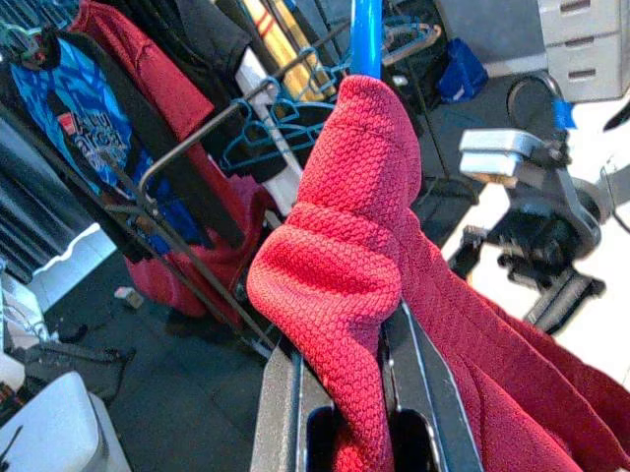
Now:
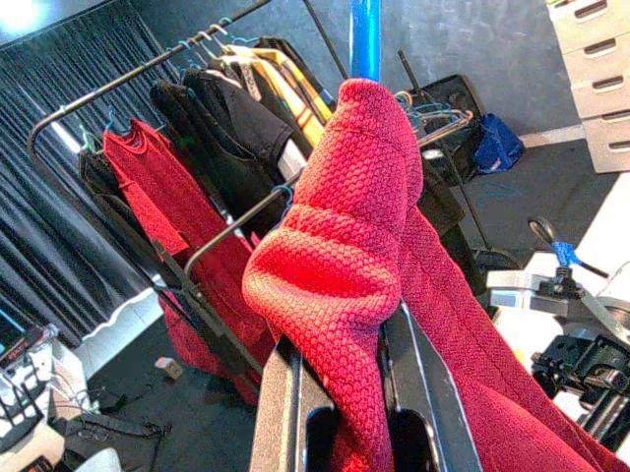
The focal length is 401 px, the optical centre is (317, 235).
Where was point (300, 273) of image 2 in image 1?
moved
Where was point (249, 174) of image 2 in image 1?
[204, 86]
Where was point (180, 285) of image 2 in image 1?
[134, 203]
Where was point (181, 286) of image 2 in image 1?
[135, 203]
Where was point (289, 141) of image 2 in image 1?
[248, 50]
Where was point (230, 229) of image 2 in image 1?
[185, 145]
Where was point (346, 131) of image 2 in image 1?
moved
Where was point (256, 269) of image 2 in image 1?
on the gripper
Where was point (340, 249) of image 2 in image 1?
moved
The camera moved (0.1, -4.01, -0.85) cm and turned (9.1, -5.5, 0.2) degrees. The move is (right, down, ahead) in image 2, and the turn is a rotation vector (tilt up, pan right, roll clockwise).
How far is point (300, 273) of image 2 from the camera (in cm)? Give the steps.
Same point in image 1: it moved, so can't triangulate
Depth by eye ~ 7.7 cm
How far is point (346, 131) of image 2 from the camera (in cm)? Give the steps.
Same point in image 1: it moved, so can't triangulate
Depth by eye ~ 8.5 cm
